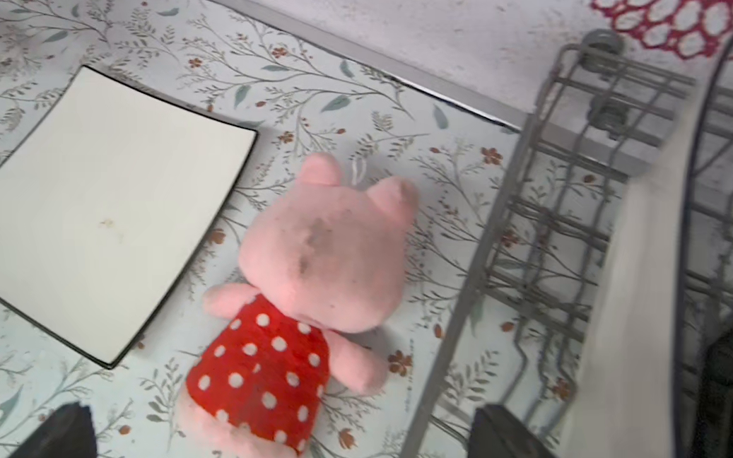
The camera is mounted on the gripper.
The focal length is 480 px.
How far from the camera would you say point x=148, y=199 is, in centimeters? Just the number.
40.0
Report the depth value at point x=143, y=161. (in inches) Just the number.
16.2
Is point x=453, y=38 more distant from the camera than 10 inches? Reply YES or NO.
YES
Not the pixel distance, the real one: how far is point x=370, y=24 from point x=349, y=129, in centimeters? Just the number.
13.6
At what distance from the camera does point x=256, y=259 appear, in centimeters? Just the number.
31.9
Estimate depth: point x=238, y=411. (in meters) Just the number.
0.272
